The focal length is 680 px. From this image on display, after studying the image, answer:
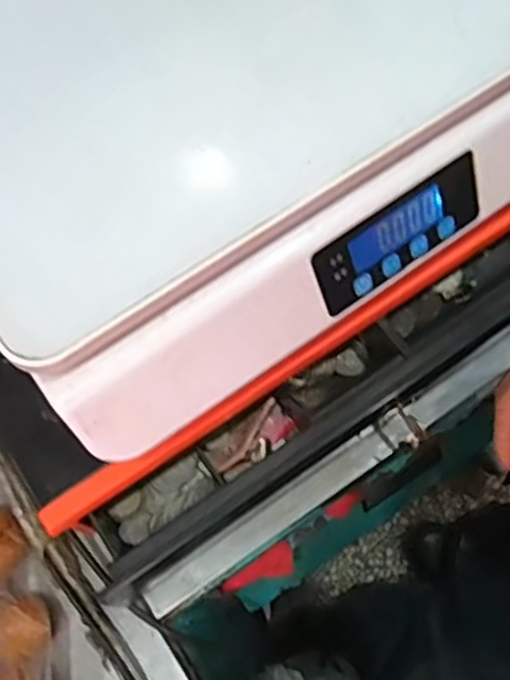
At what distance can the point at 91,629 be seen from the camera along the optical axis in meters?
0.409

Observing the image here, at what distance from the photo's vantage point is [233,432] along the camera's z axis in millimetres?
427

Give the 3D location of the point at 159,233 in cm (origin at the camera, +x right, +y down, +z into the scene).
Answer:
(-5.2, -5.7, 38.3)

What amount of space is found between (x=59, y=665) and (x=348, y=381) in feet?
0.827

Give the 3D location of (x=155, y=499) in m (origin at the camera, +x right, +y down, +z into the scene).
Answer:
(-0.059, 0.097, 0.403)

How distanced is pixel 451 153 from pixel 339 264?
0.249ft

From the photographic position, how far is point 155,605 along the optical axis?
16.54 inches

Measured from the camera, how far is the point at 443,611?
70.5cm

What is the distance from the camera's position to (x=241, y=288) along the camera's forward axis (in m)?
0.309

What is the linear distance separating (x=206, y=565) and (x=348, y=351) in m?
0.166

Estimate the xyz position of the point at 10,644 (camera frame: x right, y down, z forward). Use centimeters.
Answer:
(-13.8, 17.4, 37.8)

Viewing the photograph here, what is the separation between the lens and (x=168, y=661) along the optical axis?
0.407 m

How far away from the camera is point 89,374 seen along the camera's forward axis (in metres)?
0.289

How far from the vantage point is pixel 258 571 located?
614 mm

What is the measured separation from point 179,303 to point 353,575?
1.048m

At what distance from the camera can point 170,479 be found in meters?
0.408
